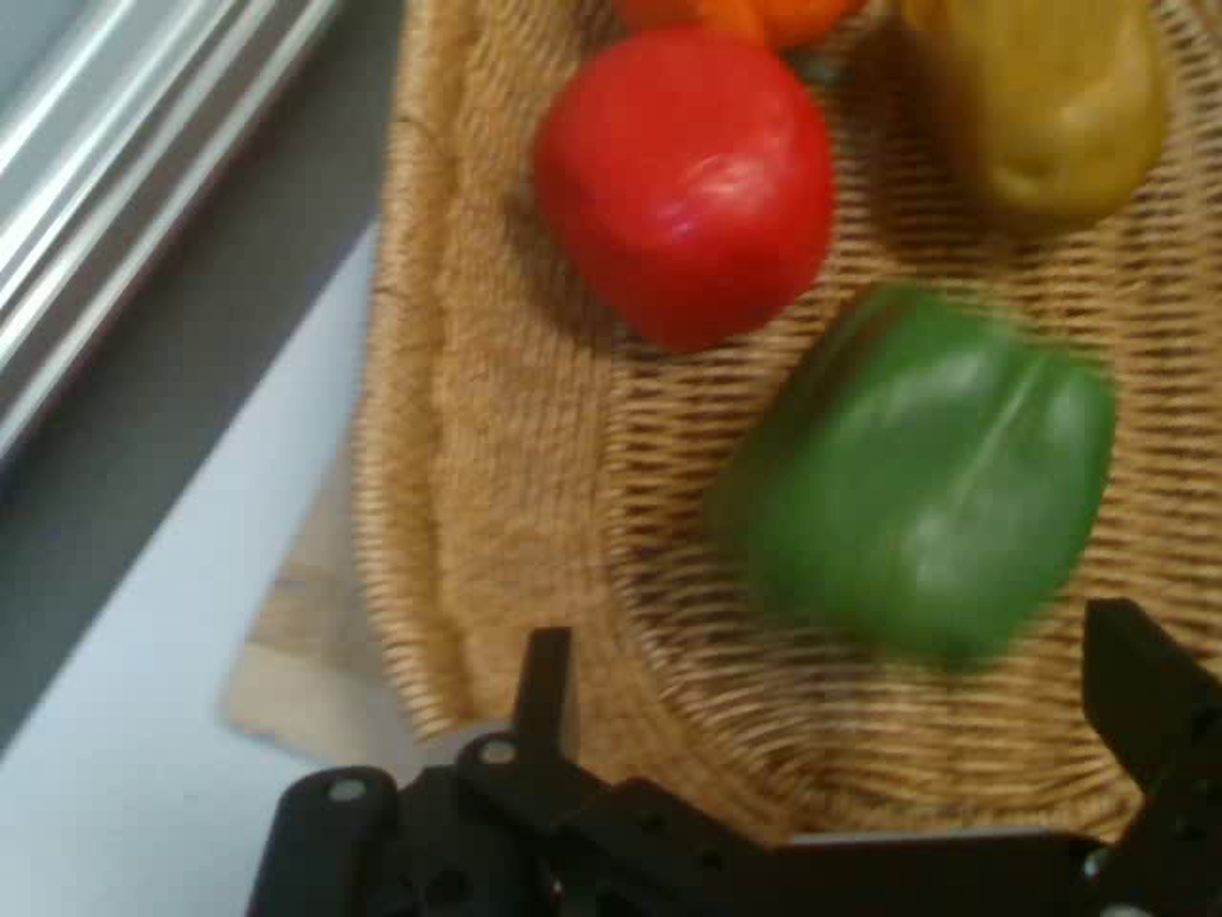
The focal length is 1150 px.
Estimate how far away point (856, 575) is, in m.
0.23
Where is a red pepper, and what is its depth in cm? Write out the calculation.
Location: (686, 176)
Endpoints: (604, 49), (778, 310)
Size in pixels = sqrt((778 - 604)^2 + (310 - 49)^2) = 314 px
Actual size: about 7.6 cm
Depth = focal length * actual size / size in pixels = 1150 * 7.6 / 314 = 27.8 cm
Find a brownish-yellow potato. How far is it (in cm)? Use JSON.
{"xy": [1045, 106], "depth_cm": 27.8}
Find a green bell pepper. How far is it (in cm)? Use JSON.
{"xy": [921, 470], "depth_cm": 23.3}
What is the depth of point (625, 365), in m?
0.31
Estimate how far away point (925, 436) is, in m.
0.23
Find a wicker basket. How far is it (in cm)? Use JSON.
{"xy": [478, 442], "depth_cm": 28.7}
